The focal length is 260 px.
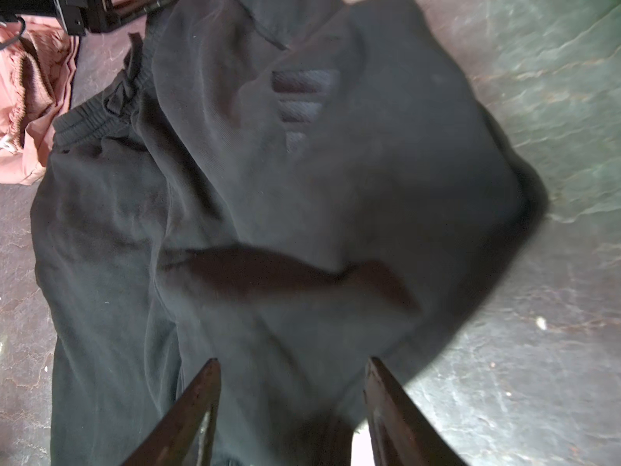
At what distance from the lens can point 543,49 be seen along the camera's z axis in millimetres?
168

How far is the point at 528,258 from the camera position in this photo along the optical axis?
15.9 cm

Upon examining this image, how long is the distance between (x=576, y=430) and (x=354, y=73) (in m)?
0.219

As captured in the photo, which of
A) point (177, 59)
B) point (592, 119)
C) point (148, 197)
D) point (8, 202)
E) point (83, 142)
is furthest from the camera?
point (8, 202)

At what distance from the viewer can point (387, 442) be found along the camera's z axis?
0.272 ft

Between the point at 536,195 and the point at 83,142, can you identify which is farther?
the point at 83,142

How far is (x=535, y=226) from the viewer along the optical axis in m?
0.160

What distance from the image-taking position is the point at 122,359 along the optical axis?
248 mm

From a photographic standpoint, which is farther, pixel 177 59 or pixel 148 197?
pixel 148 197

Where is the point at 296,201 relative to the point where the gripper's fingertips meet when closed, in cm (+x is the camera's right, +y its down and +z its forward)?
(-0.1, -6.8, 8.1)

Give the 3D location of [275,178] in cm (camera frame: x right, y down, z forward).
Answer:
(-2.6, -3.6, 18.2)

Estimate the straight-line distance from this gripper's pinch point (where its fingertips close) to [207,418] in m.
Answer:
0.028

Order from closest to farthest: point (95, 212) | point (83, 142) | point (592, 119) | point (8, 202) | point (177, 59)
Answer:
point (592, 119)
point (177, 59)
point (95, 212)
point (83, 142)
point (8, 202)

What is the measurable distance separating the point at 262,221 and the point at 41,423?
1.329 feet

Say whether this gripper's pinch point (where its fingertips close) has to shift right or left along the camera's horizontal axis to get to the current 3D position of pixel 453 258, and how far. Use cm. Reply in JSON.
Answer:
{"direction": "right", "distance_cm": 9.4}

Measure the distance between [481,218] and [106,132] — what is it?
0.393 metres

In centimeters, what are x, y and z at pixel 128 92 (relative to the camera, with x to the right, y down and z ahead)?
(-20.4, -14.7, 27.1)

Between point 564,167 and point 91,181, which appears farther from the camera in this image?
point 91,181

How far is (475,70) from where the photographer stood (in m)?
0.179

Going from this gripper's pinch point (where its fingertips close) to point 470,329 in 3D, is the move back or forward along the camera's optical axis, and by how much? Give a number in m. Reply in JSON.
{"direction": "forward", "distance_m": 0.070}

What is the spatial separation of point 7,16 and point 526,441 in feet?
1.479

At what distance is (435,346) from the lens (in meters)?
0.167

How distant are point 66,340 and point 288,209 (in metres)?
0.308

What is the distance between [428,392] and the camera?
0.551 feet

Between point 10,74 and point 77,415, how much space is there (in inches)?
18.14

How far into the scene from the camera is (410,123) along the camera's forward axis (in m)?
0.174

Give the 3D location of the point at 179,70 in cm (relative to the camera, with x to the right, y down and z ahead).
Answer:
(-12.0, -13.8, 22.4)
